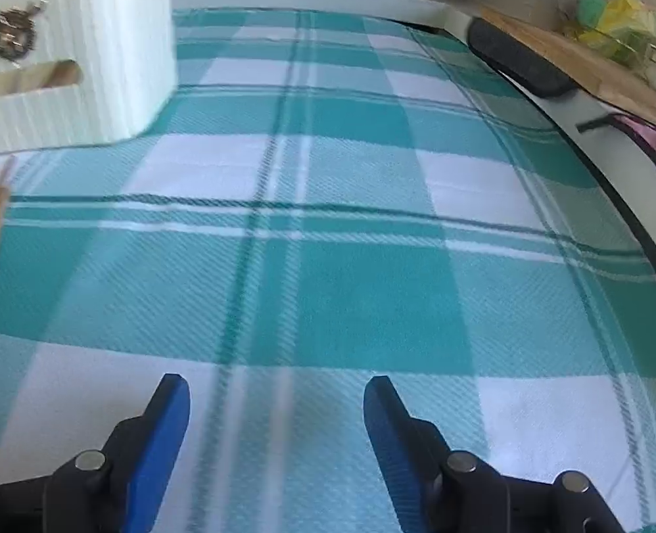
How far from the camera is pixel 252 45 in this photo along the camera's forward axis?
0.42 metres

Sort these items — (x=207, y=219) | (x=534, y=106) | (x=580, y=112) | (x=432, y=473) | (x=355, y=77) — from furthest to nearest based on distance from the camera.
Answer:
1. (x=534, y=106)
2. (x=355, y=77)
3. (x=580, y=112)
4. (x=207, y=219)
5. (x=432, y=473)

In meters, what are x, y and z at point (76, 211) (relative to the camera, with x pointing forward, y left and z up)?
(0.192, 0.139, 0.032)

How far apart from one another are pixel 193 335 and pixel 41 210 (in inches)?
5.26

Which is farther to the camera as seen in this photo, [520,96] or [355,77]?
[520,96]

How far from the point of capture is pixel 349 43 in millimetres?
459

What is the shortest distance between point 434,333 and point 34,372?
164 mm

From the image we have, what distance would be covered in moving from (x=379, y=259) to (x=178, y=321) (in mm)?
95

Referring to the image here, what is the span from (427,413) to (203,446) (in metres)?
0.08

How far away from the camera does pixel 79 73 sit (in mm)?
199

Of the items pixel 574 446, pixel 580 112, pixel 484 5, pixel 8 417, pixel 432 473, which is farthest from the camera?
pixel 484 5

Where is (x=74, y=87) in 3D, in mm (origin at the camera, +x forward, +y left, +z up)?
(205, 159, 119)

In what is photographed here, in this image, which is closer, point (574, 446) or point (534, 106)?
point (574, 446)

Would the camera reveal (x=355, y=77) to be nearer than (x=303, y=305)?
No

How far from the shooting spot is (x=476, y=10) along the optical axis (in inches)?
22.87

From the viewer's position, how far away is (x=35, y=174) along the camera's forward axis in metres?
0.21

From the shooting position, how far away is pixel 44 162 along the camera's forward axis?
22.3cm

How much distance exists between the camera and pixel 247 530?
0.10m

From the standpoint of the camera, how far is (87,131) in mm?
230

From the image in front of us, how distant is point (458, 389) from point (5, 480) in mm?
172

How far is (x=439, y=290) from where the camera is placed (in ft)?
0.59

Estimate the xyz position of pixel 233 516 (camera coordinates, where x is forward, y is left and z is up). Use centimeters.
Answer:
(10.5, 2.7, -7.7)

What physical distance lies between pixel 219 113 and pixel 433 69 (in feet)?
0.90
